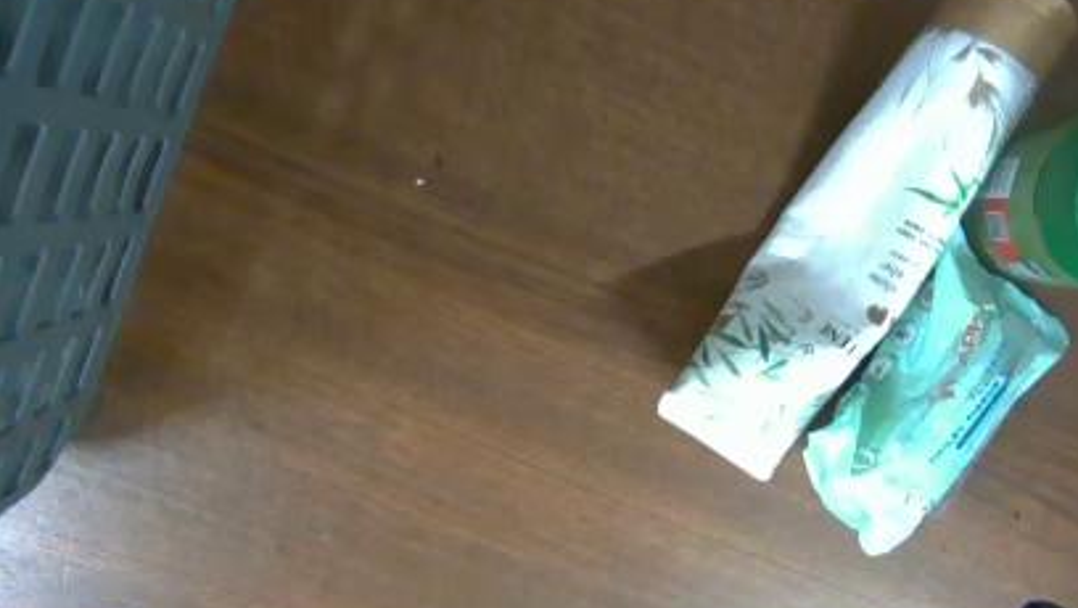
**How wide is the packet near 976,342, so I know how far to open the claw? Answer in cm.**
5.9 cm.

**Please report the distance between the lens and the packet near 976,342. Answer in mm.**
324 mm.

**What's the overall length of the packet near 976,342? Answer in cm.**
11.8 cm.

